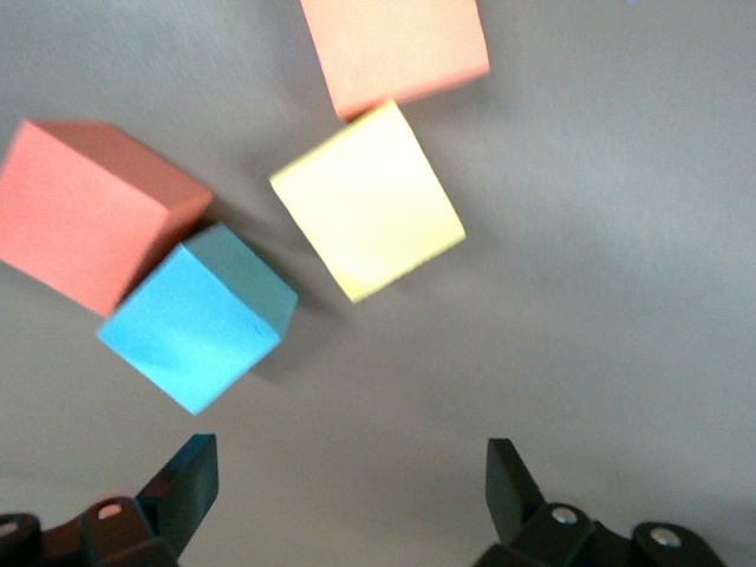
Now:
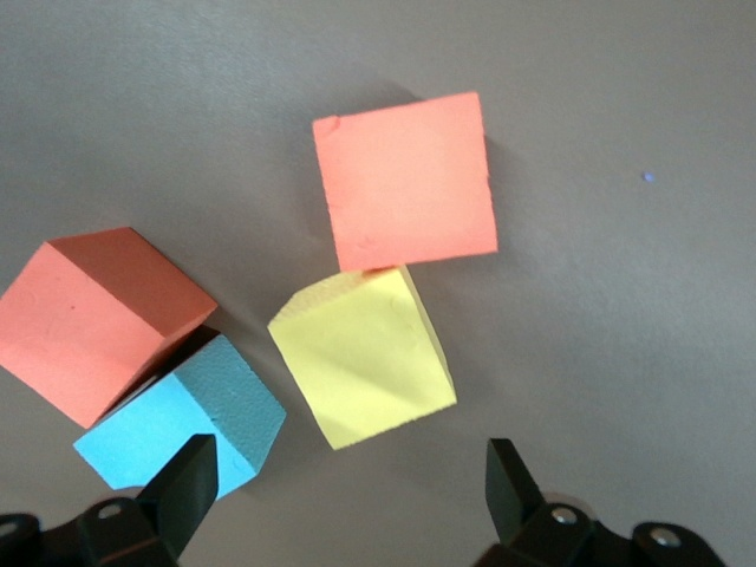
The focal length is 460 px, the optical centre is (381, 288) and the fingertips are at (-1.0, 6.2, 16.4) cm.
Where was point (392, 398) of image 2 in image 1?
[403, 240]
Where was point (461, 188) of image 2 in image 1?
[446, 2]
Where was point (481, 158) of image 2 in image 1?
out of view
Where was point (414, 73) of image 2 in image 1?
out of view
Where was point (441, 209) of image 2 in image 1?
[428, 28]
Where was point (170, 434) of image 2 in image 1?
[192, 311]
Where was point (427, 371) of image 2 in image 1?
[432, 208]
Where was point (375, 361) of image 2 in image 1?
[381, 203]
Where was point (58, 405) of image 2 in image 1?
[72, 296]
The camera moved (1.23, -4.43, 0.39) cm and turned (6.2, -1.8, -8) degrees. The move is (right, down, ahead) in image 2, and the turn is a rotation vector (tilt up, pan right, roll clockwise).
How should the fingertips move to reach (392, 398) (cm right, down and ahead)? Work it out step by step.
Match in image 1: (403, 240)
Lens distortion: small
Corrected for the turn = (403, 240) rotated by (-6.2, 1.8, 8) degrees = (420, 294)
Disparity in y = 294 - 398 = -104 px
Pixels from centre = 294 - 288 = 6 px
Depth = (focal length * move down - pixels from centre * move ahead) / disparity = (460 * (-4.43) - 6 * 0.39) / (-104) = (-2037.8 - 2.34) / (-104) = -2040.14 / (-104) = 19.6 cm
Right of the camera = (x - centre x) * depth / focal length = (392 - 381) * 19.6 / 460 = 0.5 cm
Down from the camera = (y - centre y) * depth / focal length = (398 - 288) * 19.6 / 460 = 4.7 cm
Offset = (right, down, depth) - fingertips = (0.5, 4.7, 19.6) - (-1.0, 6.2, 16.4) = (1.5, -1.5, 3.2) cm
Is that point where the fingertips would close? no
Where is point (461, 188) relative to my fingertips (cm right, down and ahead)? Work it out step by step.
Match in image 1: (446, 2)
Lens distortion: small
Corrected for the turn = (446, 2) rotated by (-6.2, 1.8, 8) degrees = (491, 77)
Disparity in y = 77 - 188 = -111 px
Pixels from centre = 77 - 288 = -211 px
Depth = (focal length * move down - pixels from centre * move ahead) / disparity = (460 * (-4.43) - (-211) * 0.39) / (-111) = (-2037.8 - (-82.29)) / (-111) = -1955.51 / (-111) = 17.6 cm
Right of the camera = (x - centre x) * depth / focal length = (461 - 381) * 17.6 / 460 = 3.1 cm
Down from the camera = (y - centre y) * depth / focal length = (188 - 288) * 17.6 / 460 = -3.8 cm
Offset = (right, down, depth) - fingertips = (3.1, -3.8, 17.6) - (-1.0, 6.2, 16.4) = (4.1, -10.0, 1.2) cm
Is that point where the fingertips would close? no
